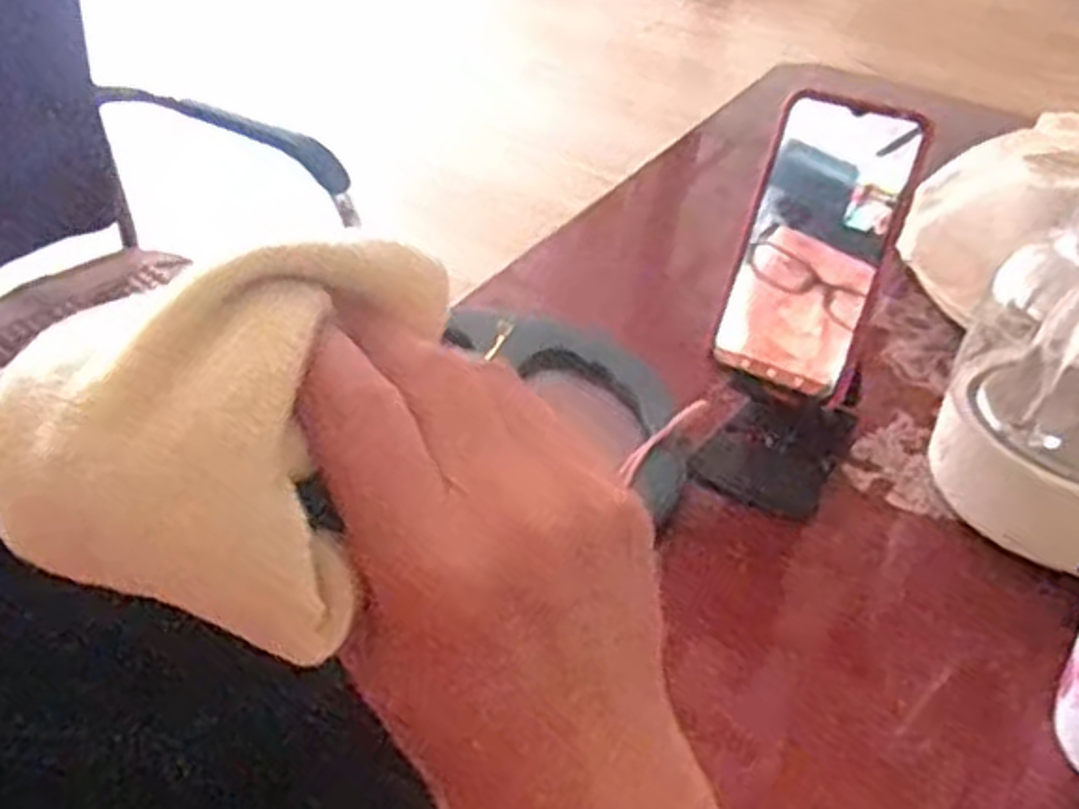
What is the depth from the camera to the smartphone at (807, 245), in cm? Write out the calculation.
Edges: (865, 104), (773, 389)
Physical size across the line of sight ≈ 16.4 cm
Size in the image = √((865 − 773)² + (389 − 104)²) = 299 px
Focal length ≈ 1080 px
Distance from the camera = focal length × physical size ÷ size in the image = 1080 × 16.4 ÷ 299 = 59.2 cm
